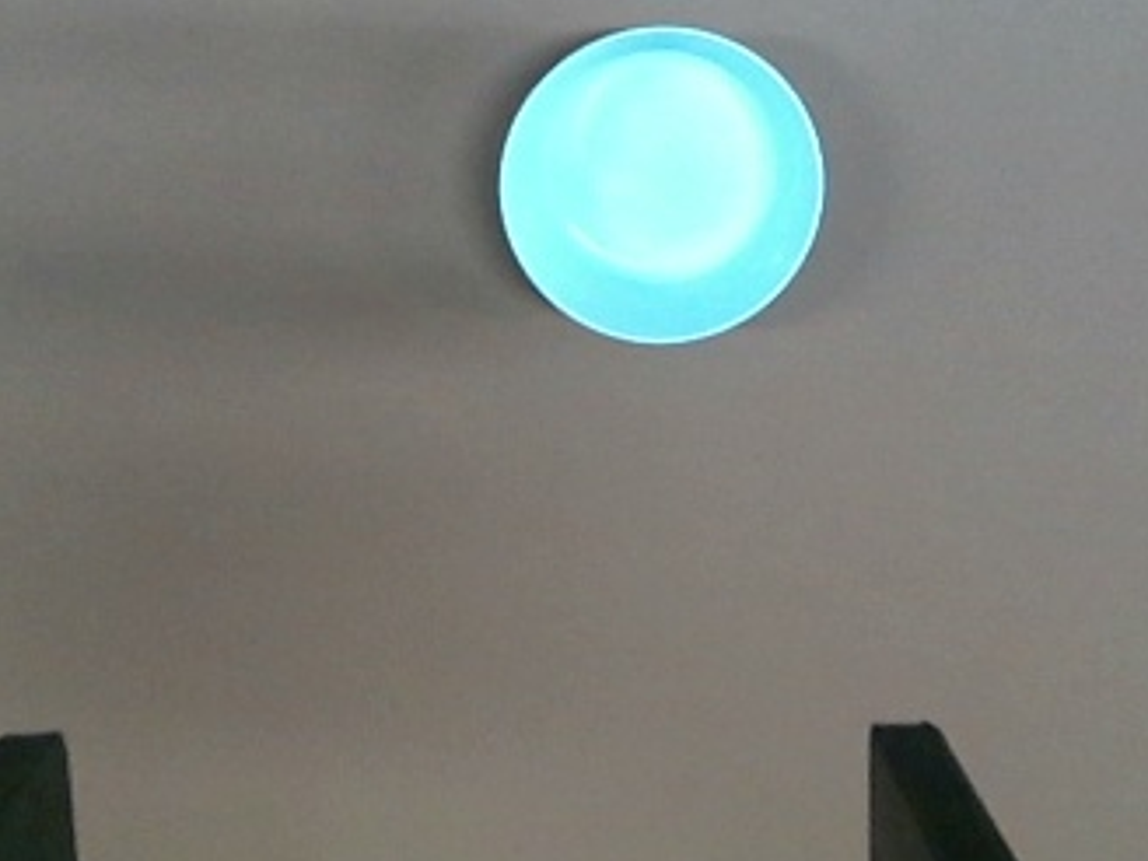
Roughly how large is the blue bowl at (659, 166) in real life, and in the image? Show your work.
Real size ≈ 12.1 cm
Opposite edges: (502, 185), (820, 185)
Size in pixels = 820 − 502 = 318 px
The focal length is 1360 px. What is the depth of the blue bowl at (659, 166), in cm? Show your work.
Depth = focal length × real size / size in pixels = 1360 × 12.1 / 318 = 51.7 cm
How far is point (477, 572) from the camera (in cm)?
59.2
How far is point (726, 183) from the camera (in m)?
0.537
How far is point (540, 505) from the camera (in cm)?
58.2
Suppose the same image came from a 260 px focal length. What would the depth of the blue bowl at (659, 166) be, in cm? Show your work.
Depth = focal length × real size / size in pixels = 260 × 12.1 / 318 = 9.9 cm
